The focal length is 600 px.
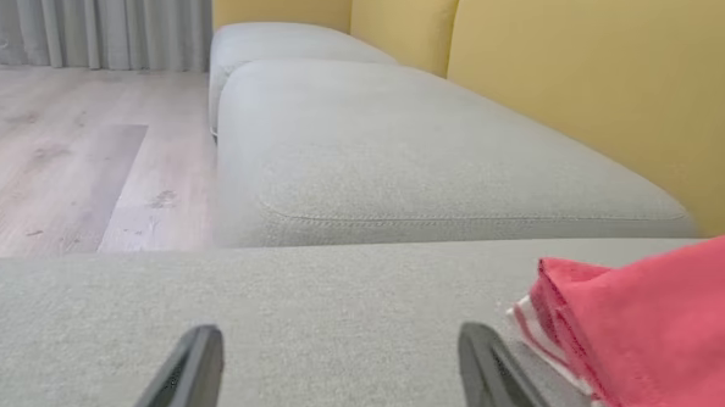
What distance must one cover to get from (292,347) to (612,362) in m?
0.146

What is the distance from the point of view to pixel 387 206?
2.068ft

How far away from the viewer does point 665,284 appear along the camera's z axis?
0.894ft

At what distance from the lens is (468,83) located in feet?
5.032

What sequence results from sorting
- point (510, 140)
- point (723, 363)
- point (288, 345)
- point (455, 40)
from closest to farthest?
1. point (723, 363)
2. point (288, 345)
3. point (510, 140)
4. point (455, 40)

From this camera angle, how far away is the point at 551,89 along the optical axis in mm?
1153

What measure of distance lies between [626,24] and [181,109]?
6.410ft

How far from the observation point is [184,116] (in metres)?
2.455

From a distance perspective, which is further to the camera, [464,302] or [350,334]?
[464,302]

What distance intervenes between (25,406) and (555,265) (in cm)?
24.3

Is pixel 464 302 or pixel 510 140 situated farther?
pixel 510 140

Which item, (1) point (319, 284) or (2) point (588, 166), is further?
(2) point (588, 166)

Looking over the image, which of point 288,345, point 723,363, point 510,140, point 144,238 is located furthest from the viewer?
point 144,238

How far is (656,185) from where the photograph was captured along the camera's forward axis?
2.585 ft

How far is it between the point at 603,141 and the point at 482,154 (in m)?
0.325

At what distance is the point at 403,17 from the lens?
1986 millimetres

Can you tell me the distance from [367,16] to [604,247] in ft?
6.825

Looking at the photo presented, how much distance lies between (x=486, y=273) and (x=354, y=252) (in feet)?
0.305

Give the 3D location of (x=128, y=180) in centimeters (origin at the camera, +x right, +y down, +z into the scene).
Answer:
(-64.6, -6.2, 164.7)

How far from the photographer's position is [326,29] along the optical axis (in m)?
2.450

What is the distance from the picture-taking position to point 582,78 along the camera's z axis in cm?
105.7

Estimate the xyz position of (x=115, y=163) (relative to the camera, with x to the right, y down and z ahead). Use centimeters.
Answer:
(-73.8, -11.8, 178.6)

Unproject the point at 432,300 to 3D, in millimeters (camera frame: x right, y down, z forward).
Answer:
(41, 57, 347)
